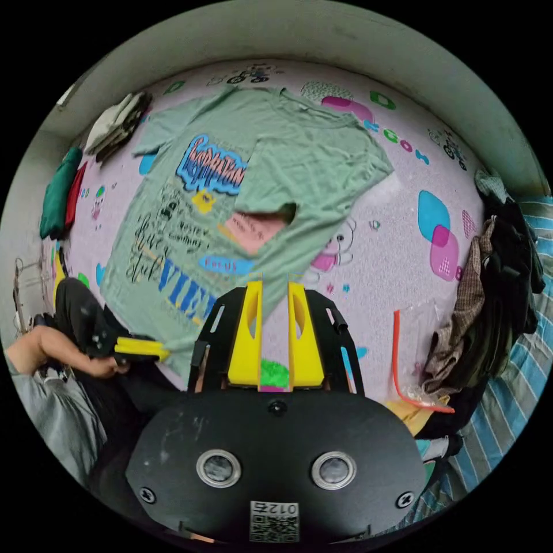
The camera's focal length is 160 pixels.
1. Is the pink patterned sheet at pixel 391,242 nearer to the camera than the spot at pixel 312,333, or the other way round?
The spot at pixel 312,333 is nearer.
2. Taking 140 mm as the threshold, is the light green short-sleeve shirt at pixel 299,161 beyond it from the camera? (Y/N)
Y
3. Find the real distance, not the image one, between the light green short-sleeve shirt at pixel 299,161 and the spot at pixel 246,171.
Looks like 113 mm.
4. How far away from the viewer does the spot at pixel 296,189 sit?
The depth is 288 mm.
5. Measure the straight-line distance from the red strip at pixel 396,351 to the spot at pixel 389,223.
About 308 mm, straight-line.
